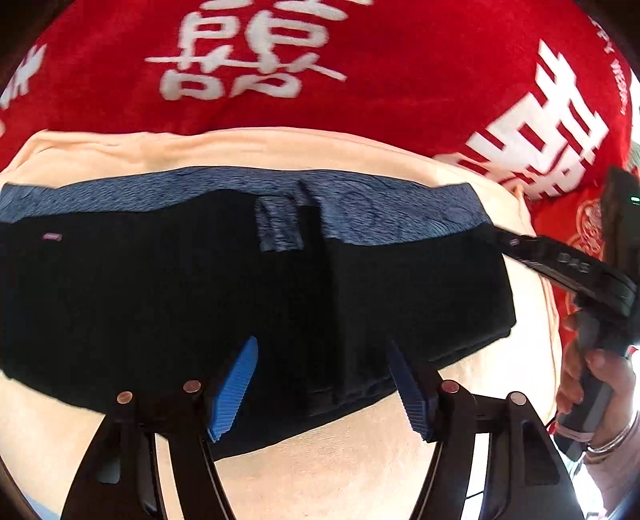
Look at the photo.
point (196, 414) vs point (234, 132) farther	point (234, 132)
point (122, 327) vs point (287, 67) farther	point (287, 67)
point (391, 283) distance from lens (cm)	16.8
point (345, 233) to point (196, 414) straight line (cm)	14.3
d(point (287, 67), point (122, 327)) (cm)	24.4
